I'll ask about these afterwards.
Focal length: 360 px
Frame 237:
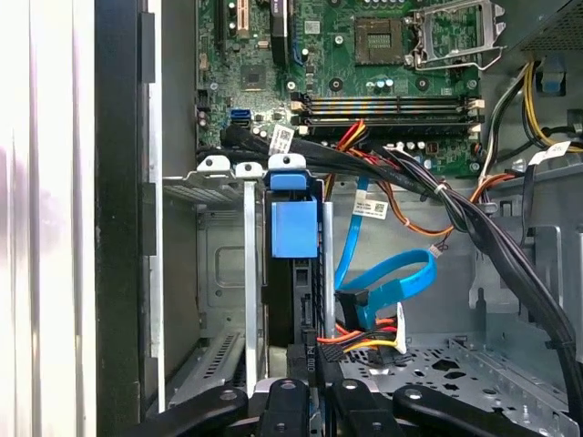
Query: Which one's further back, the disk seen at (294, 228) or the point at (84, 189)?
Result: point at (84, 189)
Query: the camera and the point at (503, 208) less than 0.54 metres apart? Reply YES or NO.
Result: YES
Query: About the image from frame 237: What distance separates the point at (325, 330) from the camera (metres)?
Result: 0.177
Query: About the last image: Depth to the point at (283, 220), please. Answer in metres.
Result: 0.169
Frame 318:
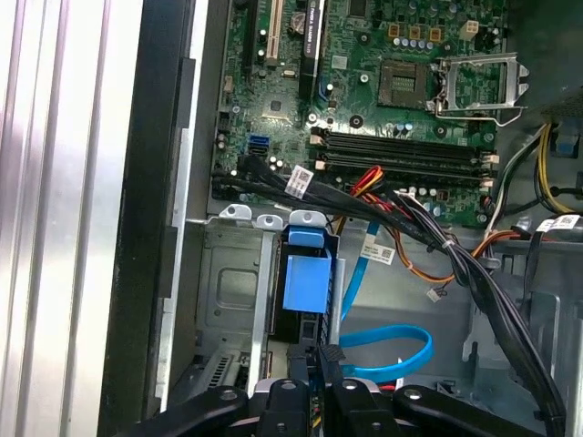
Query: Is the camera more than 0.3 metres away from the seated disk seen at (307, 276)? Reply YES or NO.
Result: NO
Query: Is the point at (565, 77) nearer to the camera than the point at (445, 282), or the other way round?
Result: point at (565, 77)
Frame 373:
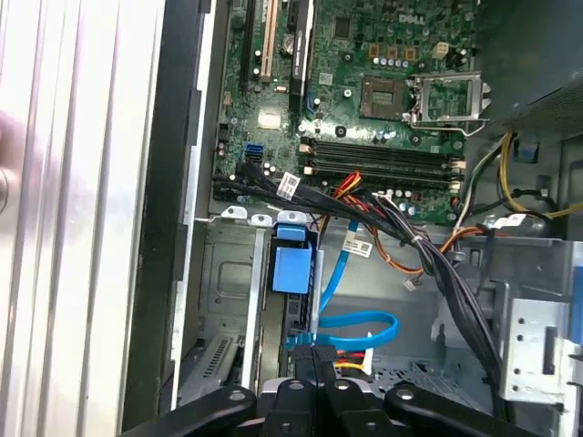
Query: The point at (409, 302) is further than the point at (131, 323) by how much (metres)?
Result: 0.177
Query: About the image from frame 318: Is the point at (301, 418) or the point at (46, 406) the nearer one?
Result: point at (301, 418)
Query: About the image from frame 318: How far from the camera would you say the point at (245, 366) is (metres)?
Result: 0.290
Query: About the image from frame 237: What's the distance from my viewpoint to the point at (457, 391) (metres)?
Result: 0.231
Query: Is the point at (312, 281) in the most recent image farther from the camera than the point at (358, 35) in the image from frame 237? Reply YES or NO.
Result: NO
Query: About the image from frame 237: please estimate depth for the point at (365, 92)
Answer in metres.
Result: 0.312
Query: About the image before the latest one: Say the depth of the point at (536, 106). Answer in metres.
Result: 0.280
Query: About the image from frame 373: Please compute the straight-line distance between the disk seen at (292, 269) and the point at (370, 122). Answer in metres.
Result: 0.208
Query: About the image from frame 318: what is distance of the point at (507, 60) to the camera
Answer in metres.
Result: 0.297
